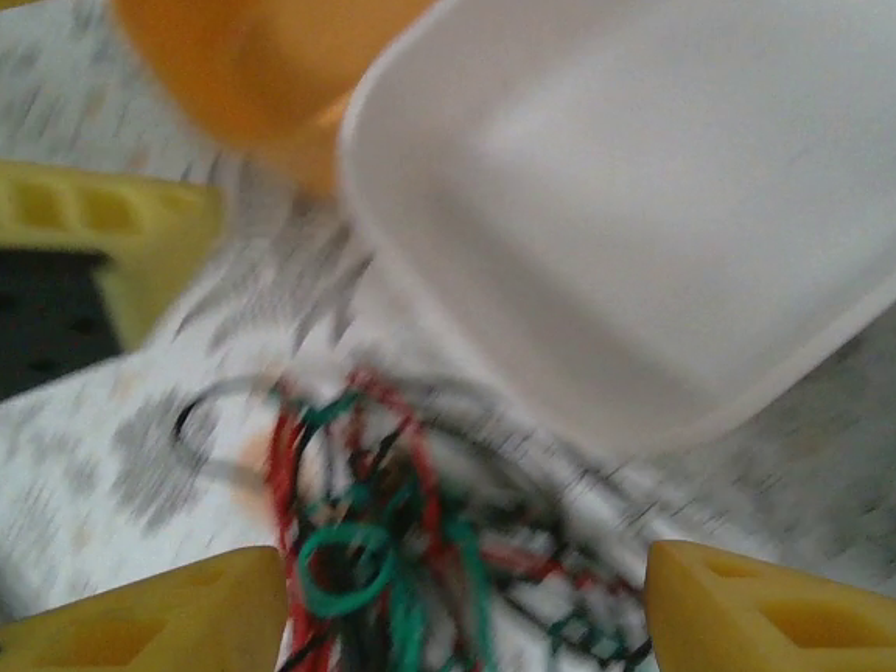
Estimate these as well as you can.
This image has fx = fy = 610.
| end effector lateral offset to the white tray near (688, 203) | right by 8.8 cm |
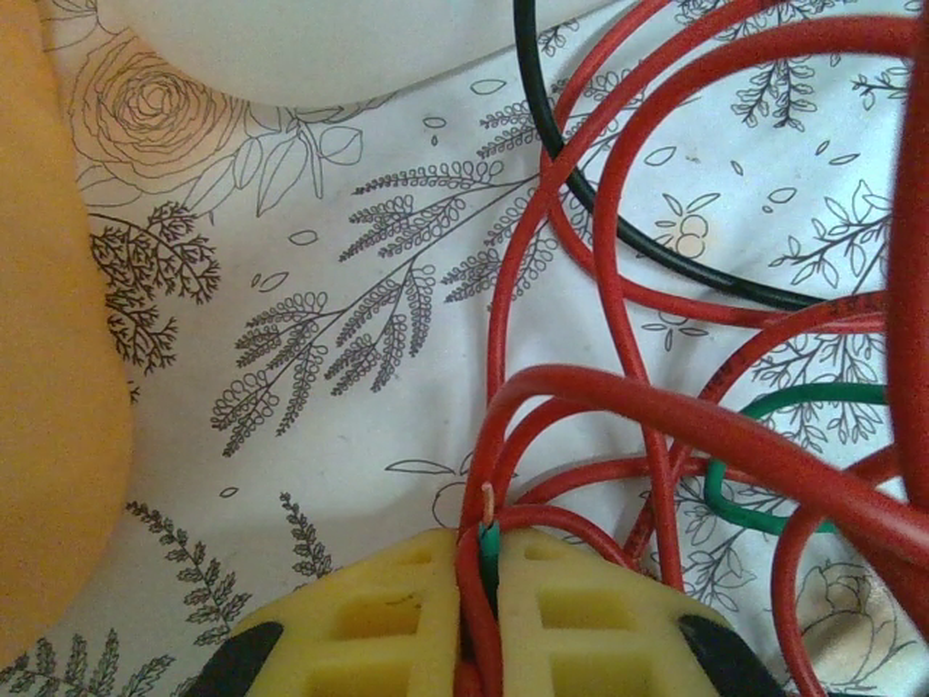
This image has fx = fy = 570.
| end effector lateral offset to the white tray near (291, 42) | left by 3.1 cm |
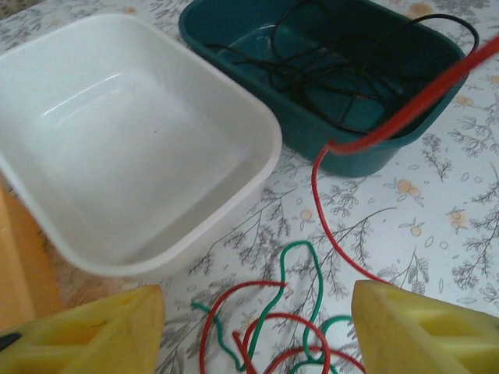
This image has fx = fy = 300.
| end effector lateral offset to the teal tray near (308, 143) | right by 4.4 cm |
